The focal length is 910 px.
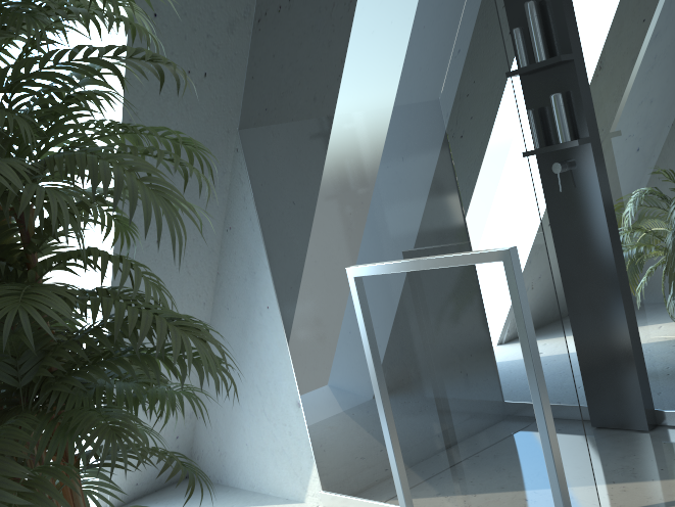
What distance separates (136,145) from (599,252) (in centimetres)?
188

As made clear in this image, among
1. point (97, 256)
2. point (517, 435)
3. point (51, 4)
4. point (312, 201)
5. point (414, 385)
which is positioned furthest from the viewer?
point (312, 201)

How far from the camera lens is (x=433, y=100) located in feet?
7.85

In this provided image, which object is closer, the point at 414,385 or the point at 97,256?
the point at 97,256

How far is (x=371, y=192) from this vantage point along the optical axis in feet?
8.74

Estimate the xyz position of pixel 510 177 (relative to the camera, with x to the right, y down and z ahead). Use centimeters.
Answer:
(43, -19, 225)

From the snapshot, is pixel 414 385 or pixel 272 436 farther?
pixel 272 436

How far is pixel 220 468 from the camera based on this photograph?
378 centimetres

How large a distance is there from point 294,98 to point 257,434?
1348 mm

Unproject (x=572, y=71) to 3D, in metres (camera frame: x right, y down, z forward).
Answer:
(0.82, -0.64, 3.15)

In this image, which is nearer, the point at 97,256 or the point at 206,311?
the point at 97,256

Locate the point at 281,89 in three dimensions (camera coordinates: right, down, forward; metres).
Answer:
(-0.18, -0.52, 2.89)

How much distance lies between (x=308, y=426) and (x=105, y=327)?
171cm

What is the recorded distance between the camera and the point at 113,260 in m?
1.67

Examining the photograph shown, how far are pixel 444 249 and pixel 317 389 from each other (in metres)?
0.87

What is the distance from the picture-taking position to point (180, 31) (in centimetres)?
278

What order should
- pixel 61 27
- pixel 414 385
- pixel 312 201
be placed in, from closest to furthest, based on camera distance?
pixel 61 27
pixel 414 385
pixel 312 201

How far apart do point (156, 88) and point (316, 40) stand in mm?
528

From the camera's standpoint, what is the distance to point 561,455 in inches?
91.0

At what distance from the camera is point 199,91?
9.68ft

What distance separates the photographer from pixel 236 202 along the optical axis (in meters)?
3.24

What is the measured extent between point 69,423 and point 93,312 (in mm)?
233

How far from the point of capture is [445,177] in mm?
2417
